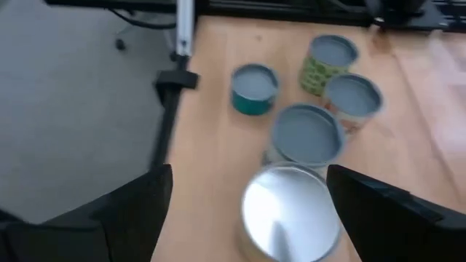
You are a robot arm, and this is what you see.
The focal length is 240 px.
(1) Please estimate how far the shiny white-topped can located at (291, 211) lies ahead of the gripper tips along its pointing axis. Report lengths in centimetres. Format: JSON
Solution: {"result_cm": 3}
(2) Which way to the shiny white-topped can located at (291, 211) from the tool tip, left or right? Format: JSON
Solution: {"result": "right"}
